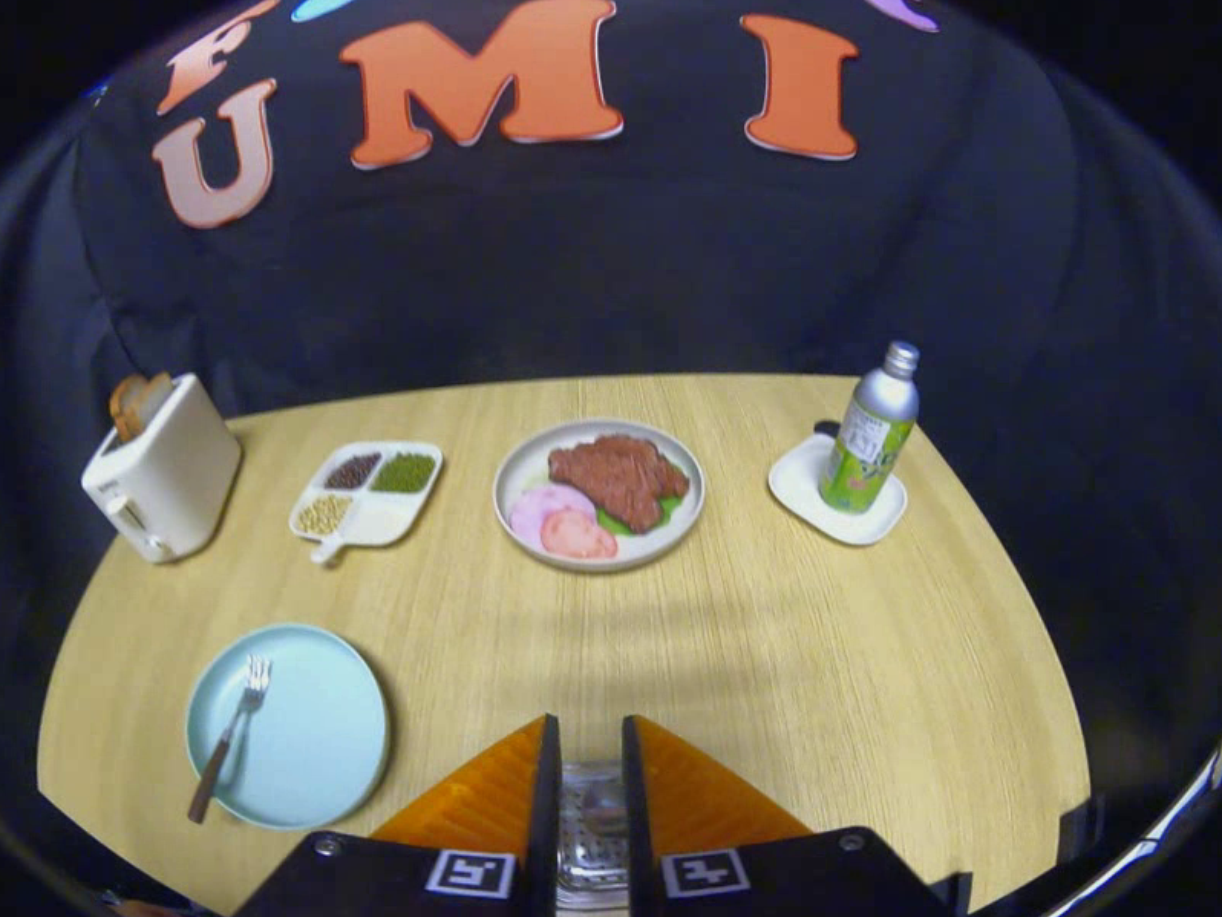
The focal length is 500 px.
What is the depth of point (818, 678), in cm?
34.3
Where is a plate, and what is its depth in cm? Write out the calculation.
Pixel: (522, 473)
Opposite edges: (493, 495), (703, 495)
Size in pixels = 703 - 493 = 210 px
Actual size ≈ 20.7 cm
Depth = focal length * actual size / size in pixels = 500 * 20.7 / 210 = 49.3 cm
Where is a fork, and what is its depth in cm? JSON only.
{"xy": [256, 665], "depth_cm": 35.8}
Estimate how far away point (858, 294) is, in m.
0.582
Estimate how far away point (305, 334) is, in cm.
68.5
